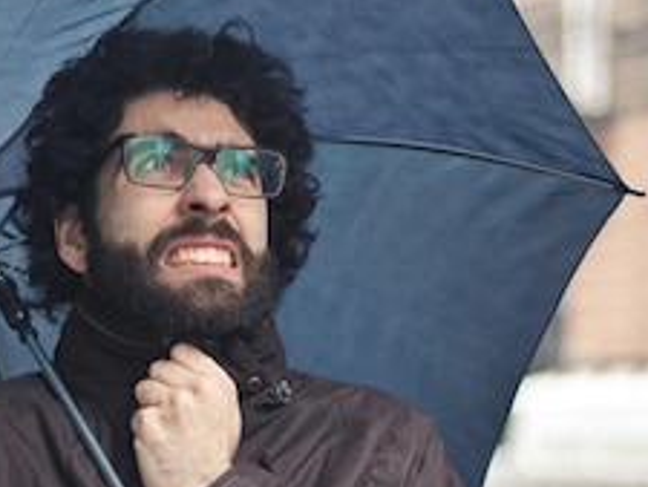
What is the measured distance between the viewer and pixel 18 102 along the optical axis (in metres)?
2.91

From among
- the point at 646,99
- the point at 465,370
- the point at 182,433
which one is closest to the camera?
the point at 182,433

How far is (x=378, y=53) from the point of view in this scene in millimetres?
3368

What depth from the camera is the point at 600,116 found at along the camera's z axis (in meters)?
25.2

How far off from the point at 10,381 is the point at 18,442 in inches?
5.0

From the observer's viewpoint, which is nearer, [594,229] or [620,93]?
[594,229]

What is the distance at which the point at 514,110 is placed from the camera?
3528 mm

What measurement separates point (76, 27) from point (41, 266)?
1.21ft

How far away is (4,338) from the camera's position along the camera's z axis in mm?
3257

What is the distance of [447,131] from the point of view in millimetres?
3487

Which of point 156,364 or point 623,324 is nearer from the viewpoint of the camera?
point 156,364

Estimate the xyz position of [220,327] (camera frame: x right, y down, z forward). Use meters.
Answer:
(-0.11, 0.09, 2.41)

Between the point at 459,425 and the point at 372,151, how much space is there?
0.43 metres

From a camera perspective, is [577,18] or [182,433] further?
[577,18]

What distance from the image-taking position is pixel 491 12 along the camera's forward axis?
345 centimetres

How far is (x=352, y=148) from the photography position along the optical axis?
3.40 metres

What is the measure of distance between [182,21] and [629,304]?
72.9 feet

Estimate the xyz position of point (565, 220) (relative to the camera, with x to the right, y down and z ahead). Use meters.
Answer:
(0.38, -0.04, 3.58)

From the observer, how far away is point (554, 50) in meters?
25.9

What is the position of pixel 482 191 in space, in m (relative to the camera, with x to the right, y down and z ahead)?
(0.24, -0.08, 3.53)

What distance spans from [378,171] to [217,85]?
81cm

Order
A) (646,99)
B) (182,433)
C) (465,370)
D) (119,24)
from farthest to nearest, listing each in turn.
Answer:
(646,99), (465,370), (119,24), (182,433)

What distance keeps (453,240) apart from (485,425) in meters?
0.29
